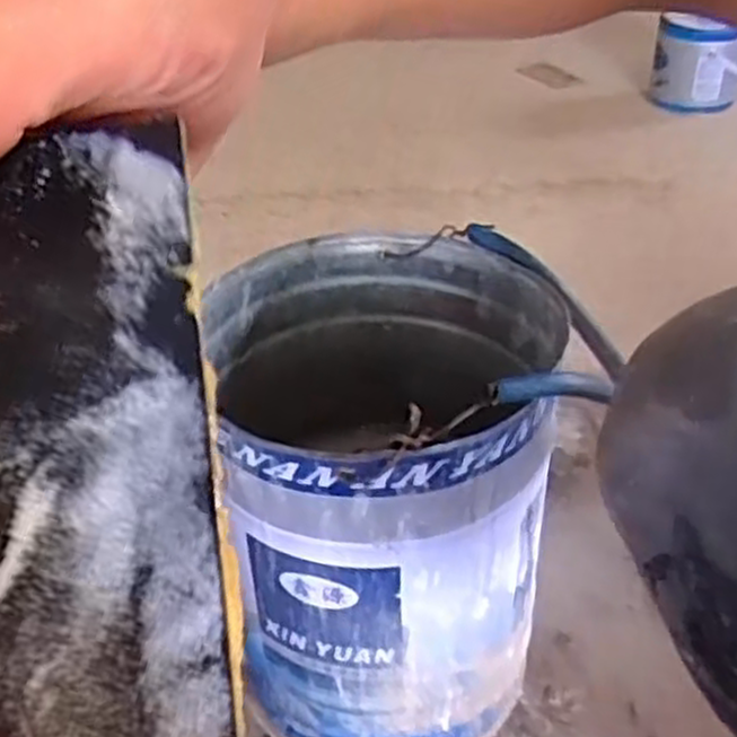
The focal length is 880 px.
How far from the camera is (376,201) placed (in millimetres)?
1501

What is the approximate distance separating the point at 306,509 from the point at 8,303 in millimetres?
443

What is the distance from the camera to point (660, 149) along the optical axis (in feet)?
4.956

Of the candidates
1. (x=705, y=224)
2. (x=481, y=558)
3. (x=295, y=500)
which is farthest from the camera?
(x=705, y=224)

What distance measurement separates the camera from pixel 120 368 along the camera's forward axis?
0.107 metres

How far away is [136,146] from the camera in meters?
0.122

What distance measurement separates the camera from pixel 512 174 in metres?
1.468

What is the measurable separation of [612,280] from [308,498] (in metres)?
1.026

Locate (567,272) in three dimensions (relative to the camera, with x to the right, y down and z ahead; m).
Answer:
(0.324, -0.158, 1.460)

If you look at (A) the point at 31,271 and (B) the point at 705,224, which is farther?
(B) the point at 705,224

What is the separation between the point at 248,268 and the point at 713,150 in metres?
1.059

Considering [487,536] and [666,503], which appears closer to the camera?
[666,503]

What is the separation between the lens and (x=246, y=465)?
544 millimetres

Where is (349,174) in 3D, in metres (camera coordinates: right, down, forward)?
(-0.032, -0.323, 1.447)

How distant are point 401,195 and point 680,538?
117.5 cm

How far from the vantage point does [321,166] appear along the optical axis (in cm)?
140.8

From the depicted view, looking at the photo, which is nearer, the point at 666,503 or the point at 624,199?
the point at 666,503

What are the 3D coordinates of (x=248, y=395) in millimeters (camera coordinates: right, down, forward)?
(-106, 24, 774)

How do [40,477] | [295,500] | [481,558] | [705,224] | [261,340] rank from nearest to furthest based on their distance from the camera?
1. [40,477]
2. [295,500]
3. [481,558]
4. [261,340]
5. [705,224]

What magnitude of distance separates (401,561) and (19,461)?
484mm

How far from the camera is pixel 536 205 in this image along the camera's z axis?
56.87 inches

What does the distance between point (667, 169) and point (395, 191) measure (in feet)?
1.450

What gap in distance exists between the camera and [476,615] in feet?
2.077
